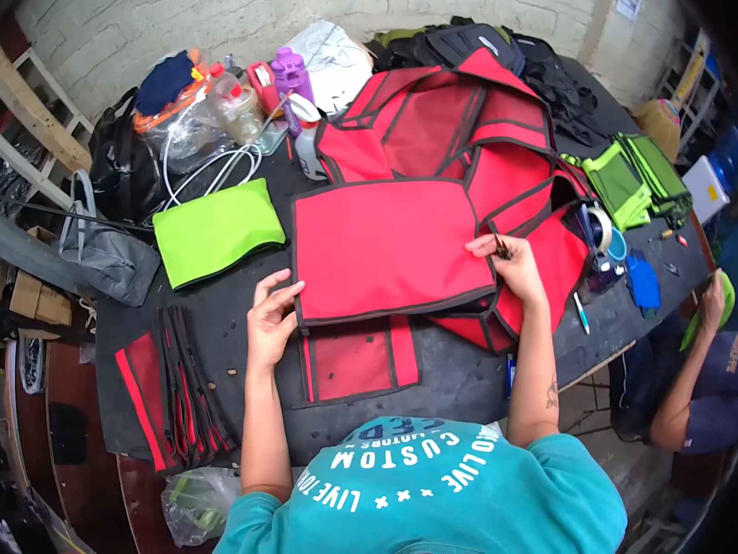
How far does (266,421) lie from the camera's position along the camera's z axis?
345 millimetres

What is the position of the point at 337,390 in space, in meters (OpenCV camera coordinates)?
(-0.049, 0.184, 0.432)

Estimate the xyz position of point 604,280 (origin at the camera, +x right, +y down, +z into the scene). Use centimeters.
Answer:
(44.5, 0.7, 39.8)

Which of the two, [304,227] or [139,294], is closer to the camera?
[304,227]

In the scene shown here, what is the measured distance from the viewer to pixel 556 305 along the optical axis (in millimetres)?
460

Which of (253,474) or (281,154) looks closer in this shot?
(253,474)

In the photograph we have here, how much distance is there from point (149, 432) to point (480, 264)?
0.66m

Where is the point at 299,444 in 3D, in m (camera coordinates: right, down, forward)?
(-0.110, 0.280, 0.403)

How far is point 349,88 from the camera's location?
60.6 cm

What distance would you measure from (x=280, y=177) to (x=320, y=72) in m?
0.32

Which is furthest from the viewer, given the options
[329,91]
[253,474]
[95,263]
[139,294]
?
[329,91]

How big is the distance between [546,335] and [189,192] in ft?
2.62

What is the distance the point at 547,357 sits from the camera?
33.4cm

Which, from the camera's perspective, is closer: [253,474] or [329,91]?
[253,474]

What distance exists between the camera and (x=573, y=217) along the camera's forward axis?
17.75 inches

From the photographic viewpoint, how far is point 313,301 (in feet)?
1.23

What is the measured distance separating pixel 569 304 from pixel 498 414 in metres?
0.26

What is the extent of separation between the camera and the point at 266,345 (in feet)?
1.15

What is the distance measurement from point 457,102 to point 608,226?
1.240ft

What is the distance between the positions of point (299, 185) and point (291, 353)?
1.141ft

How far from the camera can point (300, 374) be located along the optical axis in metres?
0.44

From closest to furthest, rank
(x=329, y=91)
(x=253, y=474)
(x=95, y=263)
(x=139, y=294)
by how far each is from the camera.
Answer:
(x=253, y=474) < (x=95, y=263) < (x=139, y=294) < (x=329, y=91)

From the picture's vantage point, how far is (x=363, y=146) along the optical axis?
1.580ft
